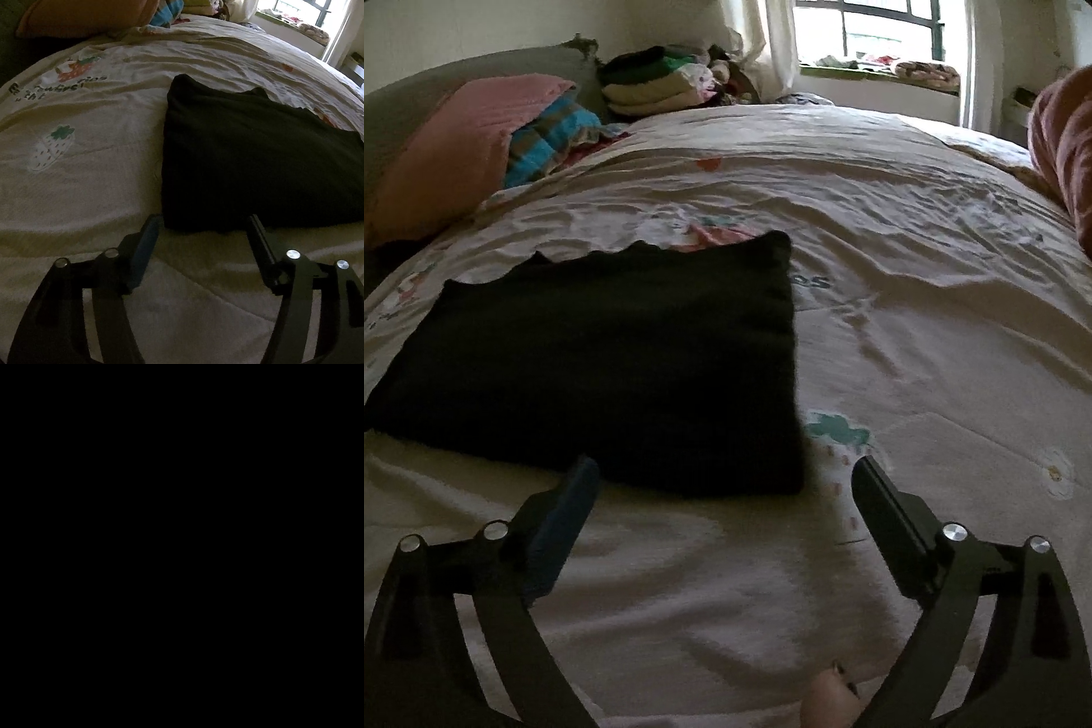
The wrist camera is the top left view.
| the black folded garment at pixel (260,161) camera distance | 6.7 in |
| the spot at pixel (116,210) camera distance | 5.6 in |
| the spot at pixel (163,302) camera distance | 4.2 in |
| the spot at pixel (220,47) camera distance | 16.2 in |
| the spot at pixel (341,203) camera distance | 5.9 in |
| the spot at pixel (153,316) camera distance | 3.9 in |
